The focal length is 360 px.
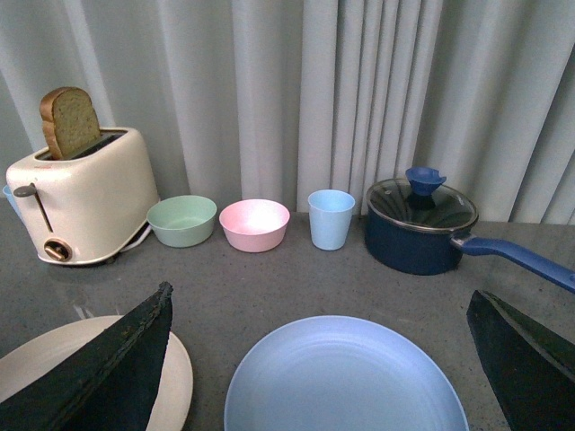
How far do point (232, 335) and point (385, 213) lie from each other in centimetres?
27.9

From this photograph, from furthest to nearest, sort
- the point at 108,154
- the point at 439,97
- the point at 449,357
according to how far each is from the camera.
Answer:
the point at 439,97 > the point at 108,154 > the point at 449,357

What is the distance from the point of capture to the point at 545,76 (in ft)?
1.743

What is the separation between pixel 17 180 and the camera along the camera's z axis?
47.0cm

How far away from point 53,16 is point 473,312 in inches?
29.13

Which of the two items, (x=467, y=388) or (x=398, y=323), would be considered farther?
(x=398, y=323)

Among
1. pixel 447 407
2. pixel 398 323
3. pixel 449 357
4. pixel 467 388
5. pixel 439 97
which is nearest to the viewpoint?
pixel 447 407

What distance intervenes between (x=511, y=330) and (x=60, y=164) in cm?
54.9

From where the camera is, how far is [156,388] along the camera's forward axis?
0.090 m

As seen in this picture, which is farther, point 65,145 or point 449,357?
point 65,145

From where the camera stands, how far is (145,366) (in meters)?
0.084

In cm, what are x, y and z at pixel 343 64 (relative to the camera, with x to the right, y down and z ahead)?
(8.6, -23.9, 54.5)

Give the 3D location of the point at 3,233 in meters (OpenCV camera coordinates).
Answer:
(-0.510, 0.024, 0.634)

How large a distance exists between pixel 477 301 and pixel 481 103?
0.584m

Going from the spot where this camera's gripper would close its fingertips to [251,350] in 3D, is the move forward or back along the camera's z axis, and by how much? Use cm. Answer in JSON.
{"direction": "forward", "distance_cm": 28.4}

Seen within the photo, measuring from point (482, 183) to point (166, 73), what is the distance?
23.67 inches

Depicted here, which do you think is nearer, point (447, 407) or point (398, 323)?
point (447, 407)

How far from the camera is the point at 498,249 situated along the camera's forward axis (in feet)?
1.498

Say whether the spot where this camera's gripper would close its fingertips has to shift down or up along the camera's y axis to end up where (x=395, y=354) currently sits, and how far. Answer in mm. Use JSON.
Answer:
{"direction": "down", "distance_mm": 129}

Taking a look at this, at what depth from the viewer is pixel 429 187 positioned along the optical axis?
527 millimetres

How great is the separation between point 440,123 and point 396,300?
0.324m

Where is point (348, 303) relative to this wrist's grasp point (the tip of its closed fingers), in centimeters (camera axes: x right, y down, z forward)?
(7.5, 9.2, 39.0)

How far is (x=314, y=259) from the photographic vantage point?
57.3cm

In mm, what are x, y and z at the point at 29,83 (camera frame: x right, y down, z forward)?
(-437, -231, 598)

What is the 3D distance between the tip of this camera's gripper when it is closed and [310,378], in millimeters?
319

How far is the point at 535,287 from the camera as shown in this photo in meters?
0.516

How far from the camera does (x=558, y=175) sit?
0.615m
